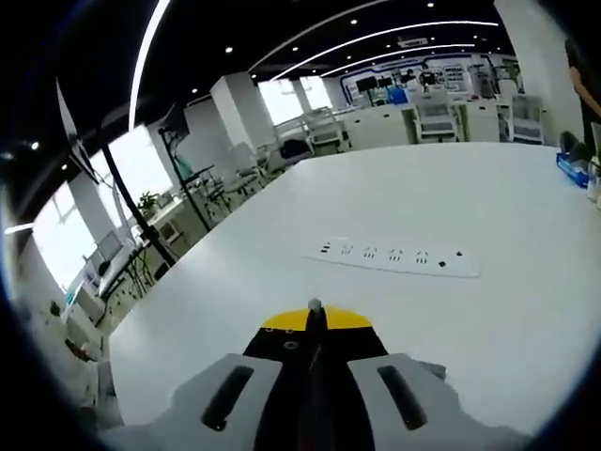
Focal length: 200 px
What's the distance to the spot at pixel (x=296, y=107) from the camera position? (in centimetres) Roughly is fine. It's 533 centimetres away.
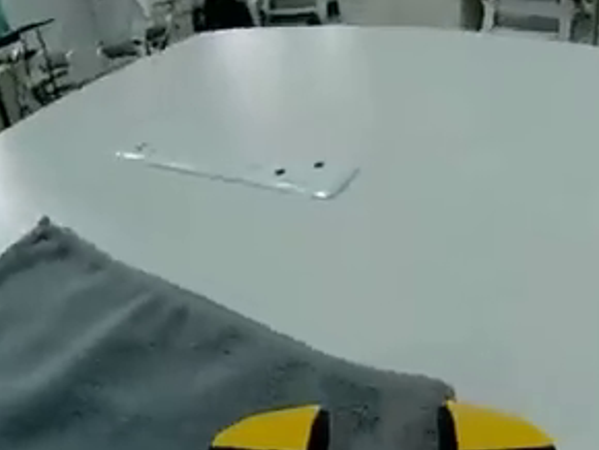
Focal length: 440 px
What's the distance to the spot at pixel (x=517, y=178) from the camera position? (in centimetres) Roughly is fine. It's 32 centimetres away.
